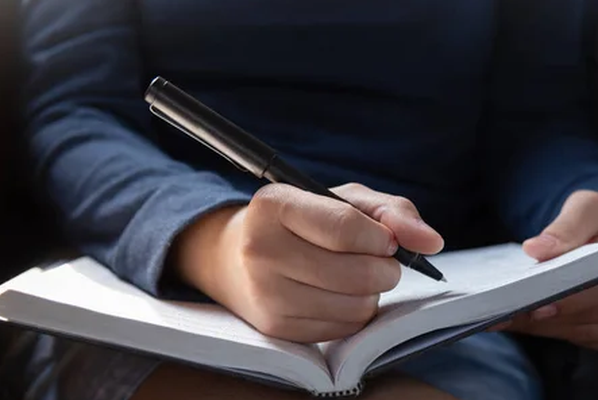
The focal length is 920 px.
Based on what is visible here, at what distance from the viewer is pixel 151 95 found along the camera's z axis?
1.78ft

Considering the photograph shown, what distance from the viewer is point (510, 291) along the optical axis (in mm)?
513

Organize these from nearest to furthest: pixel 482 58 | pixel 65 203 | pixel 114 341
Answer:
pixel 114 341 → pixel 65 203 → pixel 482 58

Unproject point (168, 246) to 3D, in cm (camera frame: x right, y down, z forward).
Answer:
(-8, 3, 58)

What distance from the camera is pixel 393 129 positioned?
2.65 feet

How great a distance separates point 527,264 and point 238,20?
0.33m

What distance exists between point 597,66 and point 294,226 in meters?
0.45

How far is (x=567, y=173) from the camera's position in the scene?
776 mm

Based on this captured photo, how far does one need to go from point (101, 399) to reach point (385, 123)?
354 mm

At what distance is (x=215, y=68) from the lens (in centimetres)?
78

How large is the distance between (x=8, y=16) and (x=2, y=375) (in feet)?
1.05

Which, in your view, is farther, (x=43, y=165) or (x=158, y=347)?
(x=43, y=165)

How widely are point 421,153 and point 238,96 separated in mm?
168

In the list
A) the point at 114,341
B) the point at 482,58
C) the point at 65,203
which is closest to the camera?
the point at 114,341

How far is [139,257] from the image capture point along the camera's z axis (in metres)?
0.60

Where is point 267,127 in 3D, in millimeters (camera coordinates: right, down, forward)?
(-27, -63, 798)

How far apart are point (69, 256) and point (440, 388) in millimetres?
313

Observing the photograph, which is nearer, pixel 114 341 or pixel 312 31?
pixel 114 341

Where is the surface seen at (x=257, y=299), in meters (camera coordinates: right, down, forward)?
(-0.02, 0.06, 0.54)

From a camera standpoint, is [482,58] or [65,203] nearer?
[65,203]

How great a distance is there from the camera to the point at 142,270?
60 centimetres

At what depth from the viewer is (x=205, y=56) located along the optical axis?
2.56 feet

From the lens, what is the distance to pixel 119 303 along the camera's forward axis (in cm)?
55
